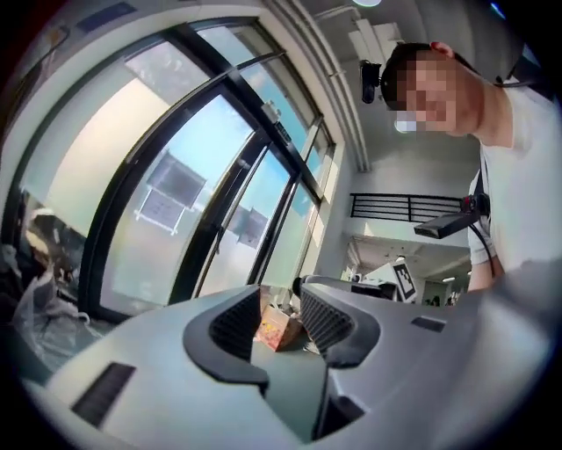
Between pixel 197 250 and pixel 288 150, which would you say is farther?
pixel 288 150

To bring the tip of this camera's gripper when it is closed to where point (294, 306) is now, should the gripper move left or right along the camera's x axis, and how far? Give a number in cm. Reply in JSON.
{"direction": "right", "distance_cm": 23.1}

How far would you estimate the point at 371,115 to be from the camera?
249.7cm

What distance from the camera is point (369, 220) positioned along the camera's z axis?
286.5 centimetres

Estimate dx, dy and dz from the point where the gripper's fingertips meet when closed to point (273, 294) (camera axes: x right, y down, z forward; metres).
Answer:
(-0.104, 1.041, 1.776)

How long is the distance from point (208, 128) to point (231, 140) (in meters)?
0.25

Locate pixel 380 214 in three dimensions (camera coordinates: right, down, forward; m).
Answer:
(2.530, -0.240, 2.855)

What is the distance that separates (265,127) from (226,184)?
88.2 centimetres

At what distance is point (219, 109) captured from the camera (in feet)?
3.27

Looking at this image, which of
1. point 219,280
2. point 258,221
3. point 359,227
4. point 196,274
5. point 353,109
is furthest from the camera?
point 359,227

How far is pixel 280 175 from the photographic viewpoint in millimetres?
1743

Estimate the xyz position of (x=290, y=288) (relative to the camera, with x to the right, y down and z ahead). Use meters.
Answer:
(0.179, 1.122, 2.140)

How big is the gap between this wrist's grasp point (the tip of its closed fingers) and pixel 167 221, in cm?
113.8

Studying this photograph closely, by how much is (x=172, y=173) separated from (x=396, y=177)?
4.69m

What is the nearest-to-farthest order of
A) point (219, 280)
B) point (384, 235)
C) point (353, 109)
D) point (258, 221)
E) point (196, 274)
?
point (196, 274) < point (219, 280) < point (258, 221) < point (353, 109) < point (384, 235)

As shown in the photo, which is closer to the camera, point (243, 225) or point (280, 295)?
point (243, 225)

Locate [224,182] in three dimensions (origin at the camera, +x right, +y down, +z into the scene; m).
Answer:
(-0.514, -0.383, 1.150)

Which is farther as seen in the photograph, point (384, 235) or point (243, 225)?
point (384, 235)

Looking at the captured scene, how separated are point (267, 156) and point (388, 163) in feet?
12.88

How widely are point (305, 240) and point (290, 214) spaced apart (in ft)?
2.07

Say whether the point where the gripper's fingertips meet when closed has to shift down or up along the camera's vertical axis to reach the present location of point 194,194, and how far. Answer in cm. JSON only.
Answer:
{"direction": "up", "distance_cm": 29.4}

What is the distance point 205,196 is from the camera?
41.28 inches

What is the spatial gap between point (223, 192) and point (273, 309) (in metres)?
1.46

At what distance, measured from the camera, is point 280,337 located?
125.7 centimetres

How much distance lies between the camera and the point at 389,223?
8.392ft

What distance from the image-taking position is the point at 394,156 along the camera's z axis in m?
3.08

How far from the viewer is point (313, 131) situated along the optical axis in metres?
2.23
